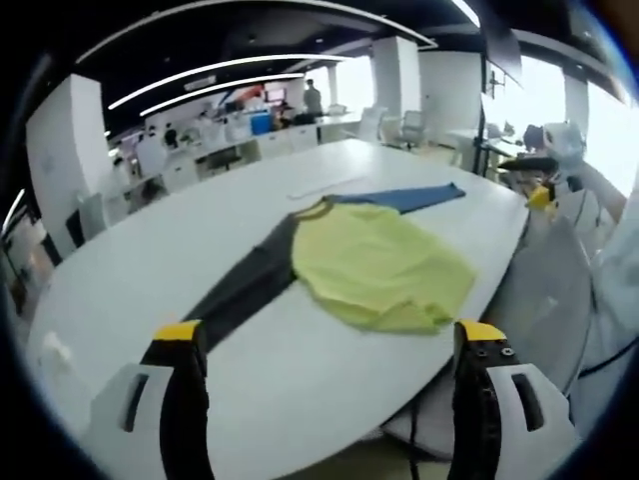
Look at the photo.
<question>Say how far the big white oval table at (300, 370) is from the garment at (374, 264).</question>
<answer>227 millimetres.</answer>
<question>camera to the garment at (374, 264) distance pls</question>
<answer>381 millimetres.</answer>
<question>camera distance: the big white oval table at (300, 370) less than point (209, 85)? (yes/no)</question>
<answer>Yes.</answer>
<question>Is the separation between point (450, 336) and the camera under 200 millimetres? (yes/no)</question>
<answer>No.</answer>
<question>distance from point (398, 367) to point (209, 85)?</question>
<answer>8118 millimetres.</answer>
